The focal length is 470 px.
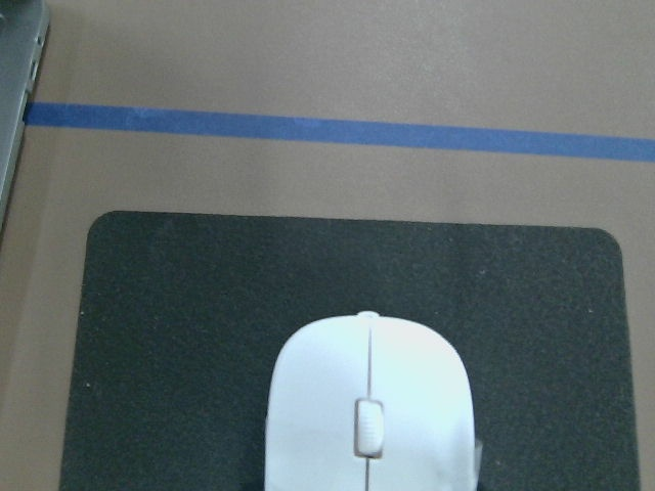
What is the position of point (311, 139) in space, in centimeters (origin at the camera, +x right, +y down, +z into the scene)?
(-0.6, -4.4, 19.2)

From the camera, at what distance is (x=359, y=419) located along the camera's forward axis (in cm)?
13.6

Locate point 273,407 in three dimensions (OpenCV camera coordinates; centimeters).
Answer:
(-1.6, 4.8, 14.2)

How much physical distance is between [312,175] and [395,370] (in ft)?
0.28

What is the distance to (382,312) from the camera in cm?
18.1

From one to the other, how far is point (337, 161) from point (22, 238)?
0.408ft

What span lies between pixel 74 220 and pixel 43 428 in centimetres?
7.6

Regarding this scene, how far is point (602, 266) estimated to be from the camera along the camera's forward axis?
0.19m

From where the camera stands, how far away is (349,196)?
0.19 metres

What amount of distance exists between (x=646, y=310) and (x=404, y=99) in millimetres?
127

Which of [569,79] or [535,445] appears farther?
[569,79]

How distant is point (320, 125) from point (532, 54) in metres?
0.10

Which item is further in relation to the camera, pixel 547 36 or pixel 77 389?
pixel 547 36

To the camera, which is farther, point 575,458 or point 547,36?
point 547,36

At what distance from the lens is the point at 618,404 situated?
17.9 cm

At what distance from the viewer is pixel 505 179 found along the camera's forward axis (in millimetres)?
193

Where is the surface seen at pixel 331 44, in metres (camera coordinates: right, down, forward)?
(0.001, -0.085, 0.199)

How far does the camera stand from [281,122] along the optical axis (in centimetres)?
19.2

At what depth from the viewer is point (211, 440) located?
0.17 m

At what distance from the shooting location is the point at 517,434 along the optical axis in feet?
0.58

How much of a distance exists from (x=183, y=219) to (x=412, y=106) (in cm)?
10.3
